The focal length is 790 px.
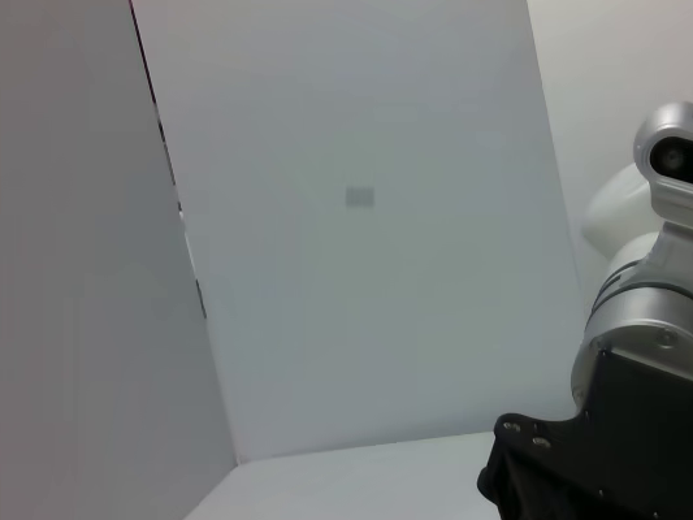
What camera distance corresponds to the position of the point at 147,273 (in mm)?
793

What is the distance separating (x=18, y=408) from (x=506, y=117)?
0.523m

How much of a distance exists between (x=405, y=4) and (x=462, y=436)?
1.467ft

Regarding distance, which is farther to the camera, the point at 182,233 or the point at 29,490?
the point at 182,233

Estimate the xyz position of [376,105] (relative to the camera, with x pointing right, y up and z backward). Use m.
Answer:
(0.031, 0.160, -0.828)

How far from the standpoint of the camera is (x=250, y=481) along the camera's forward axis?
2.691ft

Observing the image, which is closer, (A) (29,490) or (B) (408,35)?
(A) (29,490)

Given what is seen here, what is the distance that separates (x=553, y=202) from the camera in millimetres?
803

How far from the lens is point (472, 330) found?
0.828m

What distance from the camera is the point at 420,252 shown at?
83.2cm

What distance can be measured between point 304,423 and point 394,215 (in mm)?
252

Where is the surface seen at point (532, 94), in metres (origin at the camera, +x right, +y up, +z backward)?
(0.183, 0.164, -0.795)

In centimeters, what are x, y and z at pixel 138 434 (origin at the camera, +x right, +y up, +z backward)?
(-18.9, -16.0, -71.5)

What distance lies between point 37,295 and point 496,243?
44.4 cm

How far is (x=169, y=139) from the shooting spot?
880mm

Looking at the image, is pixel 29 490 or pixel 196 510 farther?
pixel 196 510

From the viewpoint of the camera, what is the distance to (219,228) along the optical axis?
87.8 centimetres

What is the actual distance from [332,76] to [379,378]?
32.6 cm

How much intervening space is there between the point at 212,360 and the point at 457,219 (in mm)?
315

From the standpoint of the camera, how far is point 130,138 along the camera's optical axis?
0.817 meters

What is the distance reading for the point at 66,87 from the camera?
2.383ft
